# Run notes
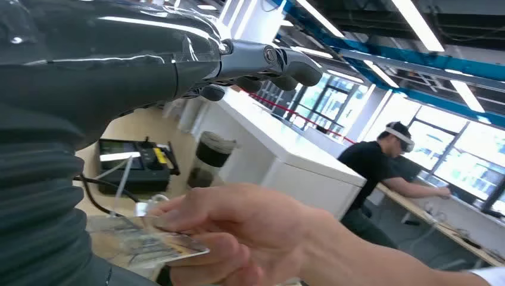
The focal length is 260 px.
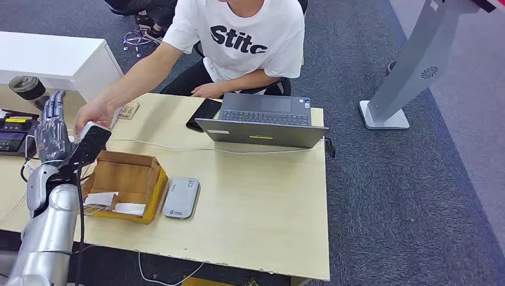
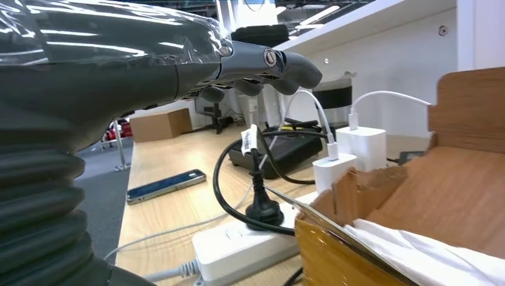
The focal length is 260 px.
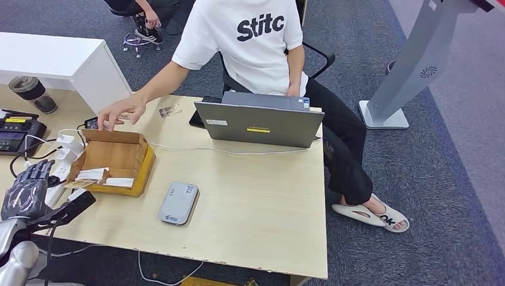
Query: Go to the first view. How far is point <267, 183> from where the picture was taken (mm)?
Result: around 342 mm
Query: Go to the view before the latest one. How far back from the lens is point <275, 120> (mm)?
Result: around 895 mm
